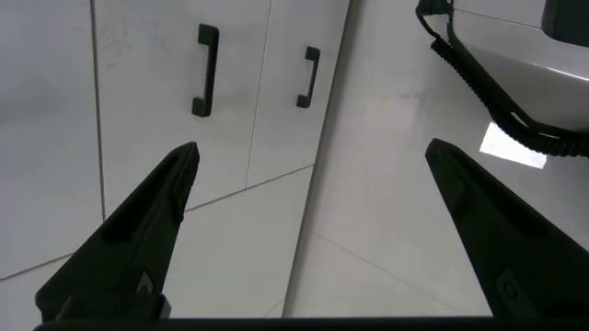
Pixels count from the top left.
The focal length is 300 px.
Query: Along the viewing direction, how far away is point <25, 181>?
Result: 24.7 cm
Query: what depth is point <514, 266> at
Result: 7.9 cm
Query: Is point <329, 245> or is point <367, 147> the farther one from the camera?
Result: point <329, 245>
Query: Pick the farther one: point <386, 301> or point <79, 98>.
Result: point <386, 301>
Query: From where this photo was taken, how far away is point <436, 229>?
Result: 61.9 cm
